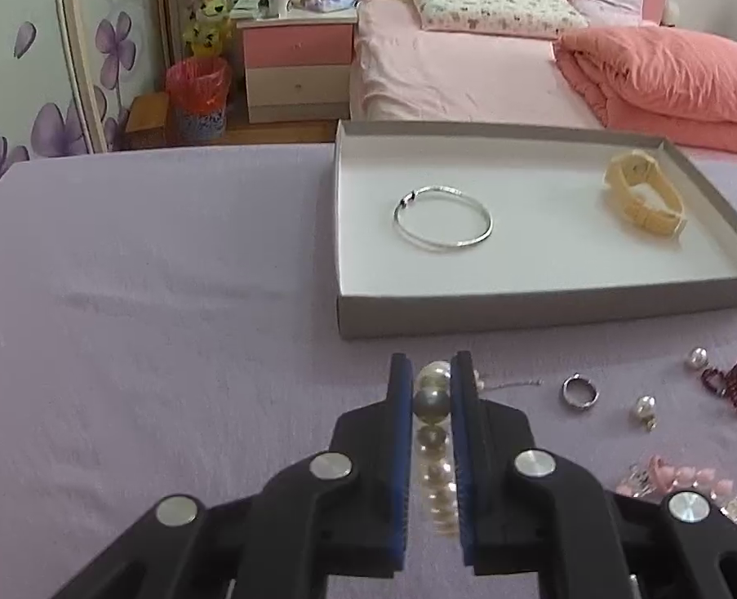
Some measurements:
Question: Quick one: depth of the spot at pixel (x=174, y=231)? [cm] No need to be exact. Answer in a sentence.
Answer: The spot at pixel (x=174, y=231) appears at a camera distance of 36 cm.

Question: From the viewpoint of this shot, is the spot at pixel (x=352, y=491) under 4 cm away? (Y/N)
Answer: N

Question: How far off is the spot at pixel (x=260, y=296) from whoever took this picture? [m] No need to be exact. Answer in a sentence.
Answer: The spot at pixel (x=260, y=296) has a depth from the camera of 0.31 m.

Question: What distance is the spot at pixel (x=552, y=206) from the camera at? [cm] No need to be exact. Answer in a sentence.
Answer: Relative to the camera, the spot at pixel (x=552, y=206) sits at a depth of 38 cm.

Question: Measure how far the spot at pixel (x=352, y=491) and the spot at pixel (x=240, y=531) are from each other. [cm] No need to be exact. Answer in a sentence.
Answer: The actual distance between the spot at pixel (x=352, y=491) and the spot at pixel (x=240, y=531) is close to 2 cm.

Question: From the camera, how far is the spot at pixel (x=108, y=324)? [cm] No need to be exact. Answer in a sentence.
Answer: Along the camera's viewing axis, the spot at pixel (x=108, y=324) is 29 cm out.

